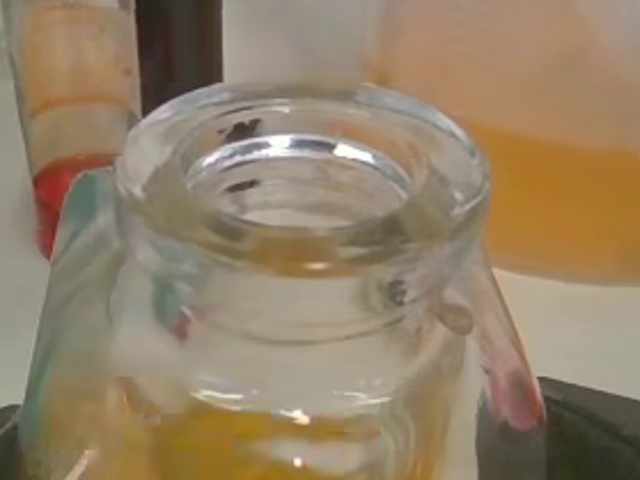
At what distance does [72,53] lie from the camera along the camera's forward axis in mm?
276

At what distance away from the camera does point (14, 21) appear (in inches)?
10.65

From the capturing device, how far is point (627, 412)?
0.270 ft

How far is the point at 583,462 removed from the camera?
0.080m

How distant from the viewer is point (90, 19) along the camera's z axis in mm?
275

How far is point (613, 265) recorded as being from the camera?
0.303m
